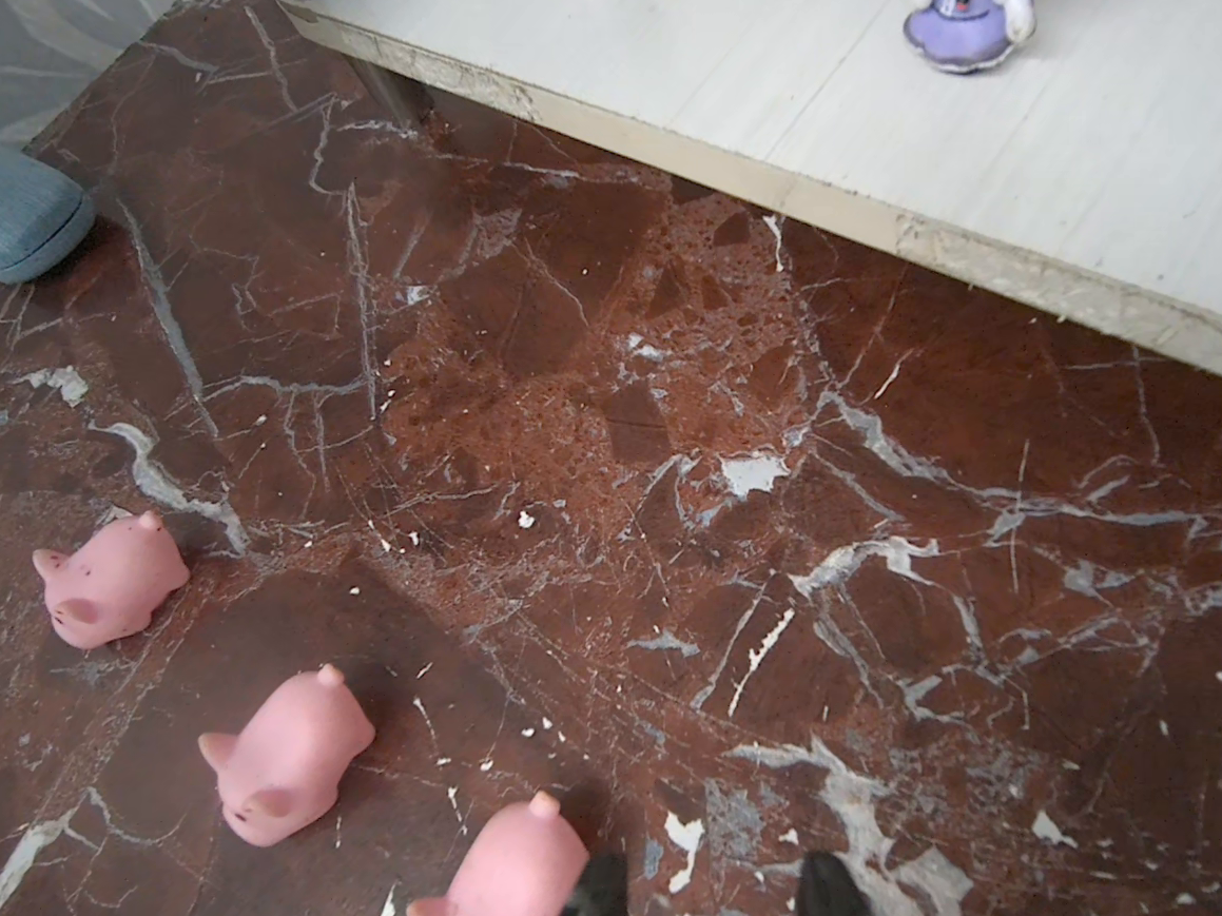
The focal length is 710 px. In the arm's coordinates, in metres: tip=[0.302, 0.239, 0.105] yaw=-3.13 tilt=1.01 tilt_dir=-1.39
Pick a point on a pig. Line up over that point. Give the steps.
Pig: at (500, 908)
Going straight down, the gripper lands at: (797, 896)
Error right in the image: about -0.067 m
Error up in the image: about -0.002 m
Image right, in the arm's axes = (cos(yaw), sin(yaw)) = (cos(-3.13), sin(-3.13)) = (-1.000, -0.012)
Image up, in the arm's axes = (-sin(yaw), cos(yaw)) = (0.012, -1.000)
Move = error right * image right + error up * image up = -0.067 * (-1.000, -0.012) + (-0.002) * (0.012, -1.000) = (0.067, 0.003) m
Target = tip + move = (0.302, 0.239) + (0.067, 0.003) = (0.369, 0.242) m
Length of the move = sqrt(0.067^2 + 0.003^2) = 0.067 m
Lined up to begin with (within 0.02 m)? 0.067 >= 0.02, so no
